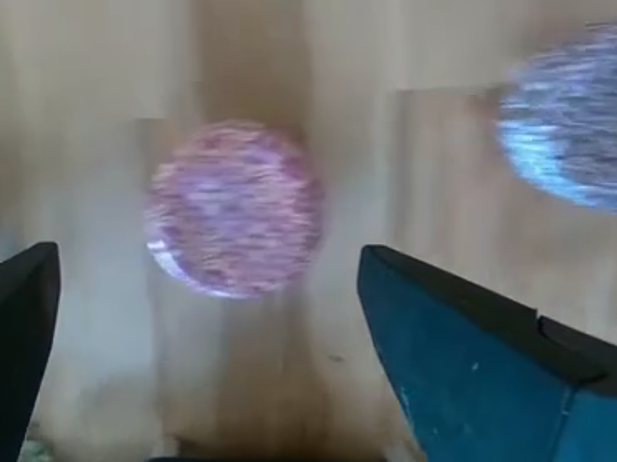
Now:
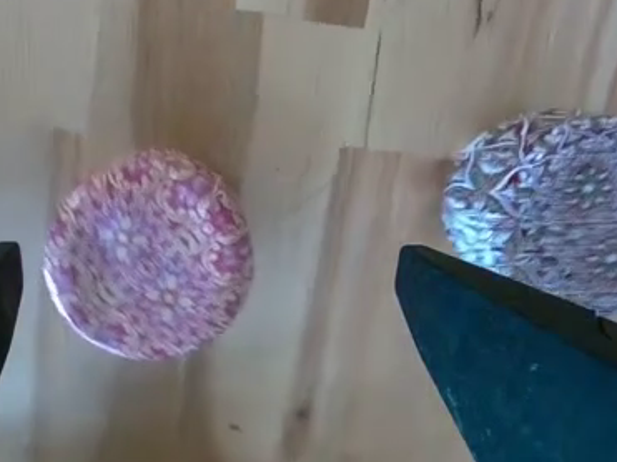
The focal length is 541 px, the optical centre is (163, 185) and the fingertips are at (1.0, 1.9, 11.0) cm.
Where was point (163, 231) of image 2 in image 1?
[243, 186]
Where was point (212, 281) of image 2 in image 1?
[292, 222]
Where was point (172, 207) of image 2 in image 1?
[248, 164]
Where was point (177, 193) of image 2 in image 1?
[250, 152]
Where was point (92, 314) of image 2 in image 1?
[197, 264]
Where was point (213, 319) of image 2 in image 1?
[299, 255]
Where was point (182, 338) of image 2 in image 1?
[274, 274]
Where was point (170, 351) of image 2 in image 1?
[266, 287]
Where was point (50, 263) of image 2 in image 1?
[156, 225]
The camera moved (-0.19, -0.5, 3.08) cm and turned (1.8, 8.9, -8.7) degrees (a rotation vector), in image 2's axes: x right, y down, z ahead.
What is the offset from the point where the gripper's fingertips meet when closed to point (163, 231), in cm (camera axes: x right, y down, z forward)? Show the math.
In image 1: (243, 186)
Lens distortion: small
Without the rotation = (243, 186) rotated by (-1.8, -8.9, 8.7) degrees = (156, 209)
Disparity in y = 209 - 231 = -22 px
Pixels from centre = 209 - 185 = 24 px
Depth = (focal length * move down - pixels from centre * move ahead) / disparity = (541 * (-0.5) - 24 * 3.08) / (-22) = (-270.5 - 73.92) / (-22) = -344.42 / (-22) = 15.7 cm
Right of the camera = (x - centre x) * depth / focal length = (163 - 163) * 15.7 / 541 = 0.0 cm
Down from the camera = (y - centre y) * depth / focal length = (231 - 185) * 15.7 / 541 = 1.3 cm
Offset = (right, down, depth) - fingertips = (0.0, 1.3, 15.7) - (1.0, 1.9, 11.0) = (-1.0, -0.6, 4.7) cm
Would closing now pinch that exact spot? no
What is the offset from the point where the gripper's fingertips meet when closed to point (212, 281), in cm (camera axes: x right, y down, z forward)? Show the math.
In image 1: (292, 222)
Lens distortion: small
Without the rotation = (292, 222) rotated by (-1.8, -8.9, 8.7) degrees = (198, 250)
Disparity in y = 250 - 281 = -31 px
Pixels from centre = 250 - 185 = 65 px
Depth = (focal length * move down - pixels from centre * move ahead) / disparity = (541 * (-0.5) - 65 * 3.08) / (-31) = (-270.5 - 200.2) / (-31) = -470.7 / (-31) = 15.2 cm
Right of the camera = (x - centre x) * depth / focal length = (212 - 163) * 15.2 / 541 = 1.4 cm
Down from the camera = (y - centre y) * depth / focal length = (281 - 185) * 15.2 / 541 = 2.7 cm
Offset = (right, down, depth) - fingertips = (1.4, 2.7, 15.2) - (1.0, 1.9, 11.0) = (0.4, 0.8, 4.2) cm
Would closing now pinch that exact spot? no
